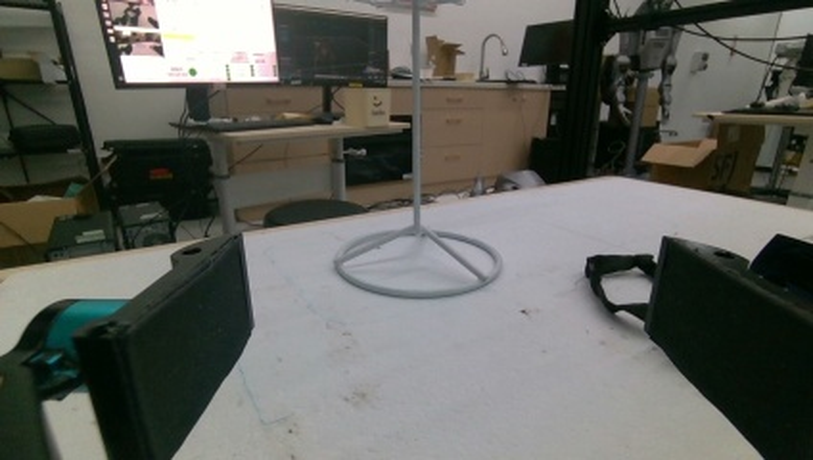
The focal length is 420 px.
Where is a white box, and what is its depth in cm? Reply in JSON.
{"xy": [365, 100], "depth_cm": 160.8}
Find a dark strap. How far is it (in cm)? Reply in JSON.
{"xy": [603, 263], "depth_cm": 31.7}
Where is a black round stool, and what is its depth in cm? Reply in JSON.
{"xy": [303, 211], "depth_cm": 128.2}
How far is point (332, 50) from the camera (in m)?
1.871
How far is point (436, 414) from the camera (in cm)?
18.4
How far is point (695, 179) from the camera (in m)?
2.020
